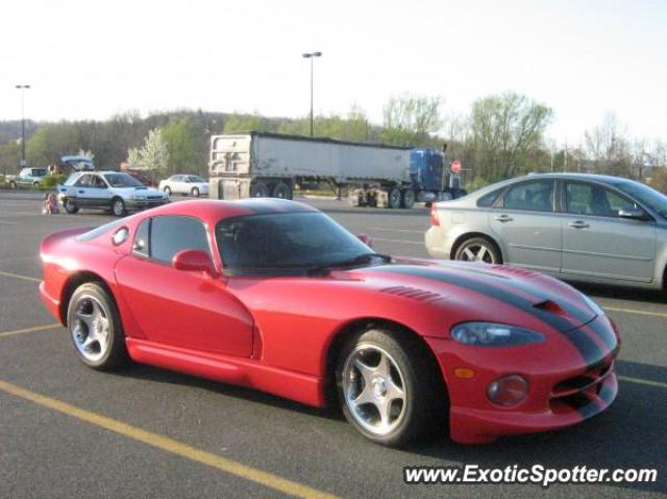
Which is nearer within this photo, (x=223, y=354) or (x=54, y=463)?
(x=54, y=463)

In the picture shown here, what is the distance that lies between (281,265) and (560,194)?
514 centimetres

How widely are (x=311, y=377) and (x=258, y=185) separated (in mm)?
25637

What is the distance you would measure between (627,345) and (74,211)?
23.2 meters

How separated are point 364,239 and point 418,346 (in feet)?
6.13

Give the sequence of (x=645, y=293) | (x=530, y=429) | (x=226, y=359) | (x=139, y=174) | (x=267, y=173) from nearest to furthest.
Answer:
(x=530, y=429) < (x=226, y=359) < (x=645, y=293) < (x=267, y=173) < (x=139, y=174)

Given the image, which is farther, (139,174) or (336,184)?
(139,174)

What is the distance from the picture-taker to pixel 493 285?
4219mm

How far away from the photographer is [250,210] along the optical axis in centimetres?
512

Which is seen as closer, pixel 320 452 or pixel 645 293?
pixel 320 452

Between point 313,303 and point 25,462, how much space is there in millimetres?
1733

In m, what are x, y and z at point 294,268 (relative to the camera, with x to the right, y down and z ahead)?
(-0.25, 0.12, 4.62)

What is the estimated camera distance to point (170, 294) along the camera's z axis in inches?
190

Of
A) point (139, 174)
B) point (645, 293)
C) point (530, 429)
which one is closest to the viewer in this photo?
point (530, 429)

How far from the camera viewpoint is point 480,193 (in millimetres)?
9422

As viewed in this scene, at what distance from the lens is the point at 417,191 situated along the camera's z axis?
37.1 meters

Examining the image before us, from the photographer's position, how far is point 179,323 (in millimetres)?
4766

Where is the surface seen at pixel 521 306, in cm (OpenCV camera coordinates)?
(104, 32, 395)

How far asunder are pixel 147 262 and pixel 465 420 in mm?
2672

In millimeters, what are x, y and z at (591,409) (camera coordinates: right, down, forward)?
(1365, 850, 3793)

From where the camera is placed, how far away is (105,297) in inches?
210

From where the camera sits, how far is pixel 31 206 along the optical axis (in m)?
30.8

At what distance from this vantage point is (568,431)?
13.2 feet
